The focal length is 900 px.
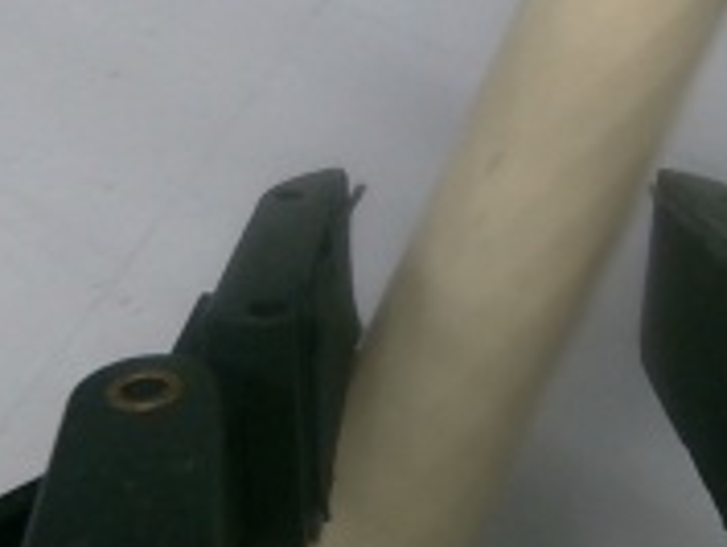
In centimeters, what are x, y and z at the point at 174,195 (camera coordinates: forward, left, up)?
(16.7, 3.4, 1.5)

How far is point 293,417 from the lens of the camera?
2.99 inches

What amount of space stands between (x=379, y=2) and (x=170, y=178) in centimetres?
5.6

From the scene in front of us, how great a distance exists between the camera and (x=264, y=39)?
7.05 inches

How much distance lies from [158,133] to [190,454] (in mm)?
117

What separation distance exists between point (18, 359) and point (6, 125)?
1.90 inches

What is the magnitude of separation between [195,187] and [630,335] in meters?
0.083

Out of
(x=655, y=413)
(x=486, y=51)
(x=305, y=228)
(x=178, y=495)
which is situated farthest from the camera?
(x=486, y=51)

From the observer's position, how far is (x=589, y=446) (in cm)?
14.3

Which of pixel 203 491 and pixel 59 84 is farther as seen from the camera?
pixel 59 84

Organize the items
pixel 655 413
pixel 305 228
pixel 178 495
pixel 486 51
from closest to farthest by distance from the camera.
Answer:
pixel 178 495
pixel 305 228
pixel 655 413
pixel 486 51

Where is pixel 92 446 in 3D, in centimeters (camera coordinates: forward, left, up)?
(6.7, 1.9, -1.2)

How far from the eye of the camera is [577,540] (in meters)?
0.138

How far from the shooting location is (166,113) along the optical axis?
0.174 metres

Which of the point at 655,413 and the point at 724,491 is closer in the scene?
the point at 724,491

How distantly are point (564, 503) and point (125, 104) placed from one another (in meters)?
0.110

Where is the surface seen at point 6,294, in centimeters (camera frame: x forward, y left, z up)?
(16.3, 6.2, -0.3)

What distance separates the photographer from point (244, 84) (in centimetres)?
17.5

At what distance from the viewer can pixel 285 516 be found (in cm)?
7.8

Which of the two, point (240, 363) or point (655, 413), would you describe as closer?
point (240, 363)

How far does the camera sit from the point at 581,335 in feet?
0.491

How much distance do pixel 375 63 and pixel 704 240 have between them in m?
0.102

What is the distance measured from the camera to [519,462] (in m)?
0.143
